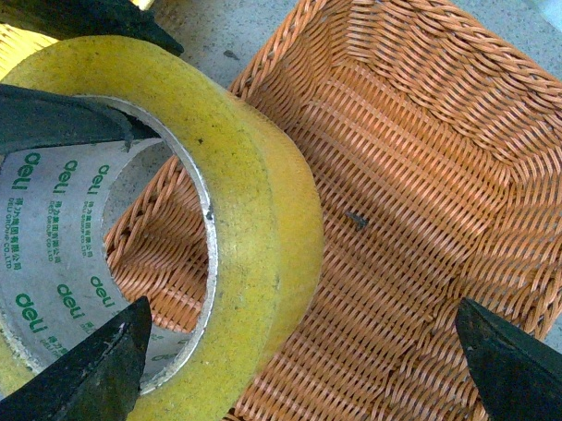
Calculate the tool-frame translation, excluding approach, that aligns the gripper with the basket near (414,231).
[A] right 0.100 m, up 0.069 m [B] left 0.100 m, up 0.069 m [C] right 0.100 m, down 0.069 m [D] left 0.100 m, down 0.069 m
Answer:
C
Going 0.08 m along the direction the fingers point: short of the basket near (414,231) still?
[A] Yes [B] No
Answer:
A
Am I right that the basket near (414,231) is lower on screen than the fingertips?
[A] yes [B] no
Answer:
B
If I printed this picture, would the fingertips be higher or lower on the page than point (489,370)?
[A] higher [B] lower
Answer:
A
